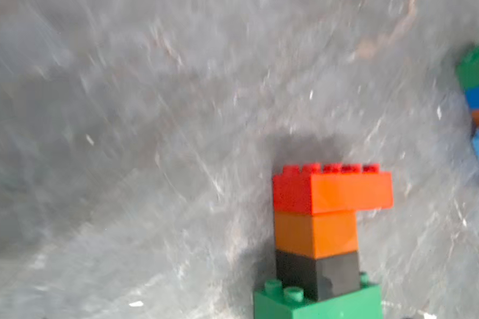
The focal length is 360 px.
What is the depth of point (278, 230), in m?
0.199
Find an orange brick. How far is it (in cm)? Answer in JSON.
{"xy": [311, 235], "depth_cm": 17.9}
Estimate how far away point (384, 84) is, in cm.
26.7
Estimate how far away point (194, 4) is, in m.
0.192
